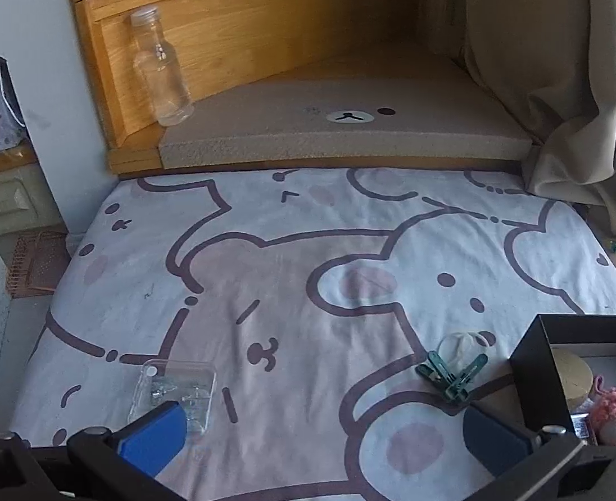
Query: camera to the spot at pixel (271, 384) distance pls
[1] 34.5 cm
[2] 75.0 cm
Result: 1
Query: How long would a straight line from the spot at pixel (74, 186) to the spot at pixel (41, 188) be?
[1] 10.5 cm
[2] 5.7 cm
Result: 1
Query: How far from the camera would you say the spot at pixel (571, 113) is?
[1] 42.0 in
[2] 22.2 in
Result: 2
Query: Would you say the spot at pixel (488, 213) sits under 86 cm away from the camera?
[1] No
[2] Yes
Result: 2
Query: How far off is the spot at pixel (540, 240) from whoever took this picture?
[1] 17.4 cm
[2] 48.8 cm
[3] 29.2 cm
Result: 2
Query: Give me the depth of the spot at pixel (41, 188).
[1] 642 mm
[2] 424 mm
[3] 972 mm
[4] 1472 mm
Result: 1
